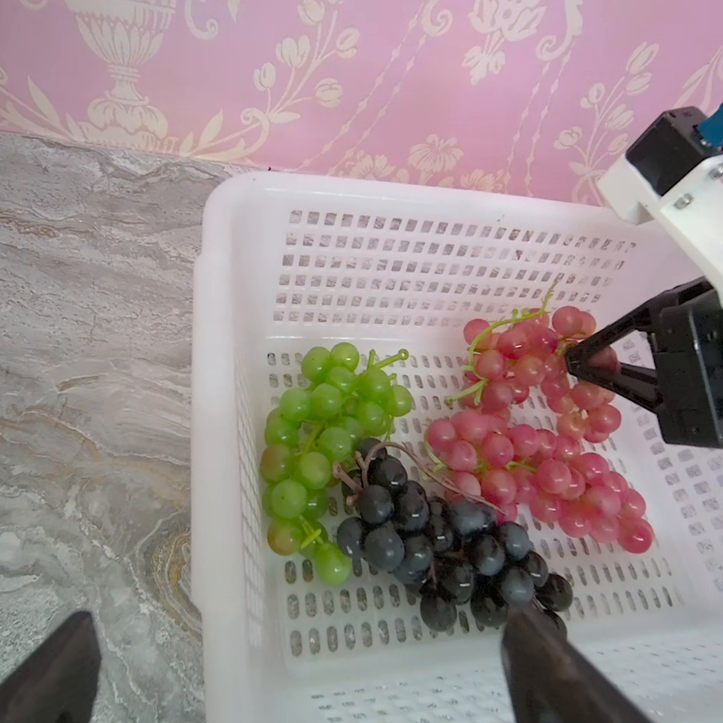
To line the gripper up with the white basket at pixel (x=216, y=411), it needs to move 3 cm to the left.
The approach depth from the fingertips to the white basket at pixel (x=216, y=411) is about 10 cm.
